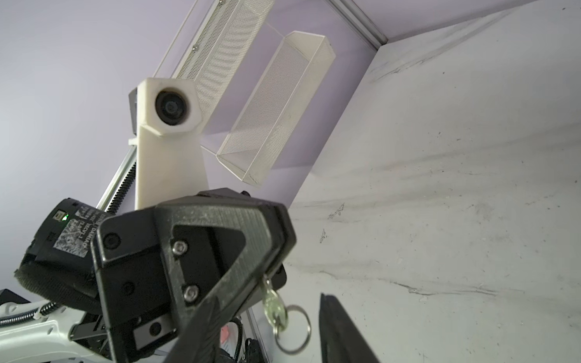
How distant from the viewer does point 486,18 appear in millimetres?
466

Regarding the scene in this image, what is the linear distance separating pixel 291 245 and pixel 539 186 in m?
0.345

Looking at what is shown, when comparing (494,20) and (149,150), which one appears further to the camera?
(494,20)

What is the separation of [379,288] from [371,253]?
5.3 cm

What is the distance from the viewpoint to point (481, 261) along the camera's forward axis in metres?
0.326

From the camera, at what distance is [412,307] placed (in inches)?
14.31

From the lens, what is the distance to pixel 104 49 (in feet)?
1.625

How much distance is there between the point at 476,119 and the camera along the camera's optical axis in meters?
0.401

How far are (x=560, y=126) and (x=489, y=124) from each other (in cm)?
7.2

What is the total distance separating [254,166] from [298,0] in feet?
1.364

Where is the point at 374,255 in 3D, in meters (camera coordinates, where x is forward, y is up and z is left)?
(0.440, -0.108, -0.129)

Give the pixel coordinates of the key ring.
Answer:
(293, 327)

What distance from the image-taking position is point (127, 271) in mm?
130

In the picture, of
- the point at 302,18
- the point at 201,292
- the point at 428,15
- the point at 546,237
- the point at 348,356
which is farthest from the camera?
the point at 302,18

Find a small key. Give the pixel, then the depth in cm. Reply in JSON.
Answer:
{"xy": [272, 304], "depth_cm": 10.7}

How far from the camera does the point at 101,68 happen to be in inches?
19.77

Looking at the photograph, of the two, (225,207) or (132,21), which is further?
(132,21)

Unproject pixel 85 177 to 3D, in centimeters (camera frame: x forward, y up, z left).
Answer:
(54.2, 0.9, 45.8)

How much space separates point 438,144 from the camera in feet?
1.422
